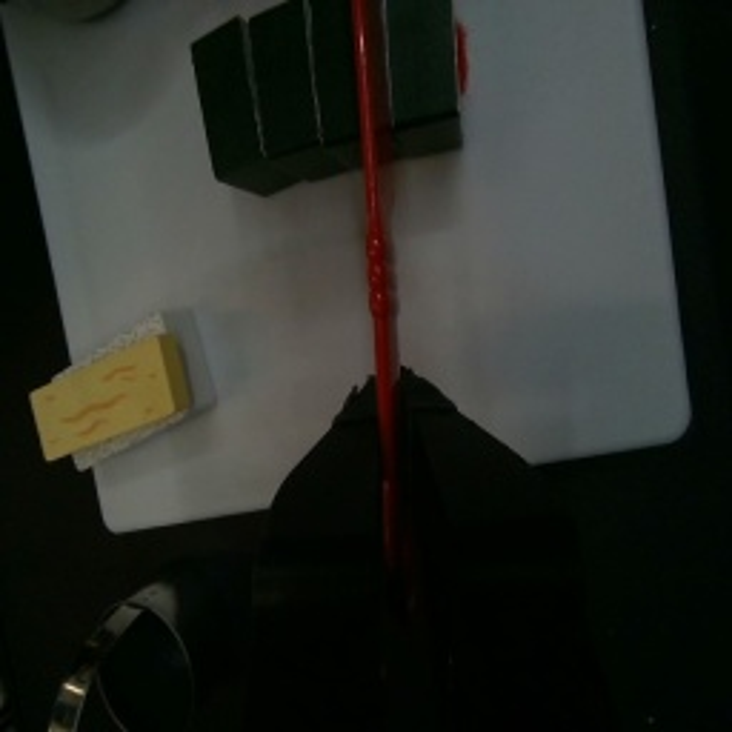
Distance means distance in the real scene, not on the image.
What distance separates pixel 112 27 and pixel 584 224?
0.219 m

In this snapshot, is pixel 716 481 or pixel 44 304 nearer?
pixel 716 481

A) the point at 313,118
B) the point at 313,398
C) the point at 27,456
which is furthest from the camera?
the point at 27,456

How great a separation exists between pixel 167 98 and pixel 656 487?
0.235 meters

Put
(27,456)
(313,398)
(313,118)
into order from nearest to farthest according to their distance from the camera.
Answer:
(313,118), (313,398), (27,456)

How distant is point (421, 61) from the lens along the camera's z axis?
0.440 ft

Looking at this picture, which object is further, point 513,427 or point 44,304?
point 44,304

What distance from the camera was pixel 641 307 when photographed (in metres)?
0.155

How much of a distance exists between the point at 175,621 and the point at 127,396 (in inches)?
2.92

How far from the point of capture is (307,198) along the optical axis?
18.7cm

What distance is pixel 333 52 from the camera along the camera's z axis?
0.141 meters

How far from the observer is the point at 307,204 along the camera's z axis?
18.7cm

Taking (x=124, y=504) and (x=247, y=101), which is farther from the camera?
(x=124, y=504)

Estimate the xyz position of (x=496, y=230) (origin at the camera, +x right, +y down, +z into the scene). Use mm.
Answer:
(49, -38, 167)

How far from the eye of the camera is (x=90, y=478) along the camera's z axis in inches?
9.27

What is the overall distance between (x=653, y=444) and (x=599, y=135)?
3.29 inches

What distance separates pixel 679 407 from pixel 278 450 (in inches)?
6.10

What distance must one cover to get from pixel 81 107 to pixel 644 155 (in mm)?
247

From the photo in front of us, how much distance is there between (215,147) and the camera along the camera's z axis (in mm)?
157

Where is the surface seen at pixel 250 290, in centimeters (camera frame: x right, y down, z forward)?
(-5.0, -2.5, 19.8)

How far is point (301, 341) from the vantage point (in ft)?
0.632

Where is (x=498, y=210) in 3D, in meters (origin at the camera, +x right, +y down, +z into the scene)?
(0.050, -0.043, 0.166)

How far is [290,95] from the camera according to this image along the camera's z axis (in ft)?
0.482
